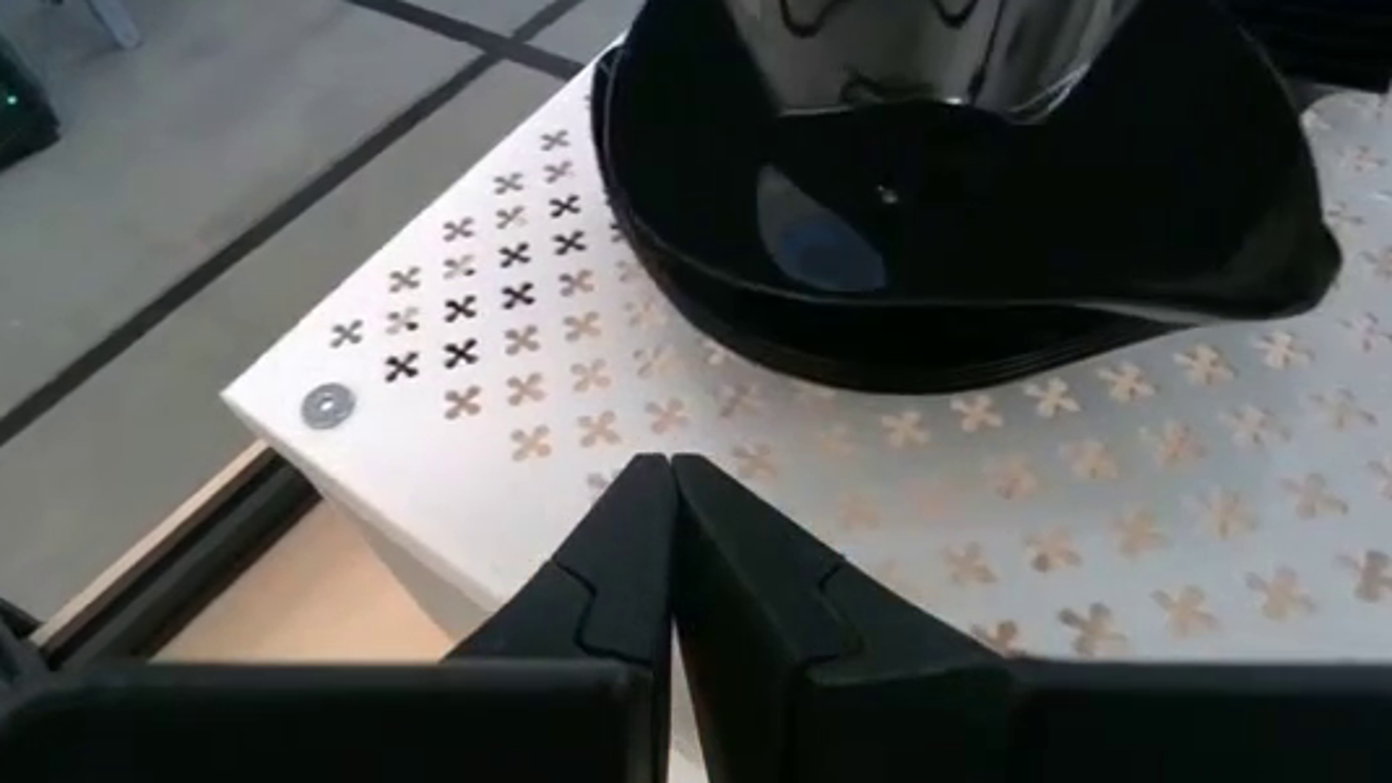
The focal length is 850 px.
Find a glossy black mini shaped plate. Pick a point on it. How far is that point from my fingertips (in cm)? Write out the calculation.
Where the fingertips would meet: pixel (674, 499), depth ≈ 11.0 cm
Glossy black mini shaped plate: pixel (958, 162), depth ≈ 13.5 cm
Ahead = object depth − fingertip depth = 13.5 − 11.0 = 2.5 cm
Right of the fingertips ≈ 4.8 cm
Down from the fingertips ≈ -5.0 cm
Straight-line distance = √(ahead² + right² + down²) = √(2.5² + 4.8² + (-5.0)²) = 7.4 cm
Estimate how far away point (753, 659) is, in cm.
7.0
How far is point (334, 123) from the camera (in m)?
1.997
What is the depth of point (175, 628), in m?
0.276
